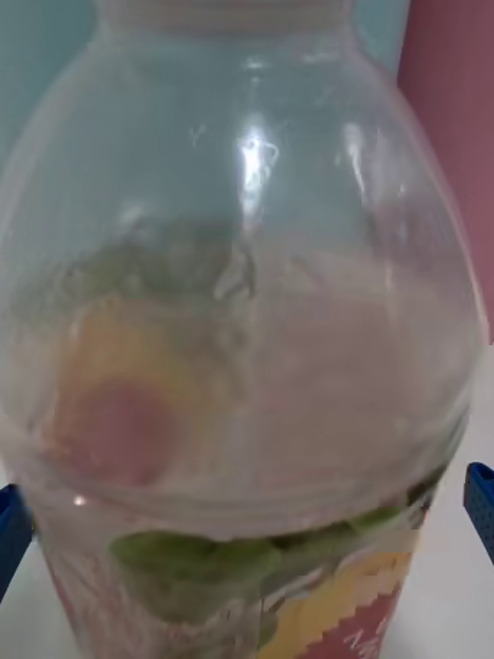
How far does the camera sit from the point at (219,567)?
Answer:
approx. 6.6 cm
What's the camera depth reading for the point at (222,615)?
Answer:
approx. 7.1 cm
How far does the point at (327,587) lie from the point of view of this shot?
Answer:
approx. 7.3 cm
